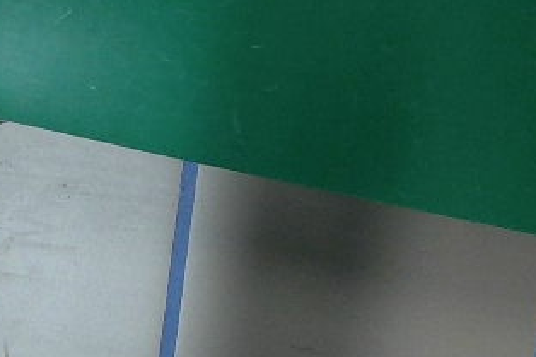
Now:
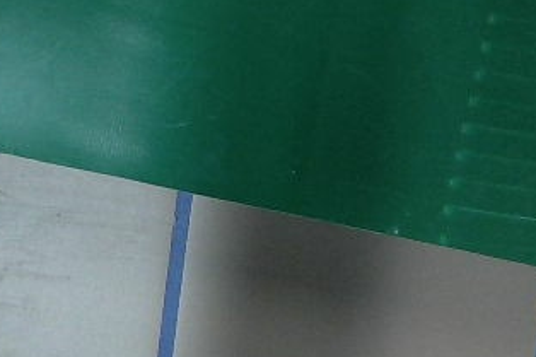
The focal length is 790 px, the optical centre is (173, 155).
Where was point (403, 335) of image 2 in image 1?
[408, 306]
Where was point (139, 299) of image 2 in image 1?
[145, 270]
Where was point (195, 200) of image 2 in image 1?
[201, 171]
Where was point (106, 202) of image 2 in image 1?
[112, 173]
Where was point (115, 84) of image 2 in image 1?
[122, 53]
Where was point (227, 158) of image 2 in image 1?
[235, 127]
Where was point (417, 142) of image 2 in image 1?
[425, 112]
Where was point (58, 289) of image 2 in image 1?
[65, 260]
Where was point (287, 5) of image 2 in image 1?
out of view
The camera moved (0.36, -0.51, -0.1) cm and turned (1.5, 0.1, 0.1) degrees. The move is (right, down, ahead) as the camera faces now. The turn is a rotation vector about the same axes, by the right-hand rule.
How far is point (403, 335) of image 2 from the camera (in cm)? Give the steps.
Match in image 1: (408, 306)
Lens distortion: small
Without the rotation = (408, 306) rotated by (-1.5, -0.1, -0.1) degrees = (408, 327)
Parallax in y = 327 - 335 = -8 px, too small to triangulate
Depth by eye ~ 51.3 cm
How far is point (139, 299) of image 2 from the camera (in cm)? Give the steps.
Match in image 1: (145, 270)
Lens distortion: small
Without the rotation = (145, 270) rotated by (-1.5, -0.1, -0.1) degrees = (144, 291)
Parallax in y = 291 - 299 = -8 px, too small to triangulate
Depth by eye ~ 51.5 cm
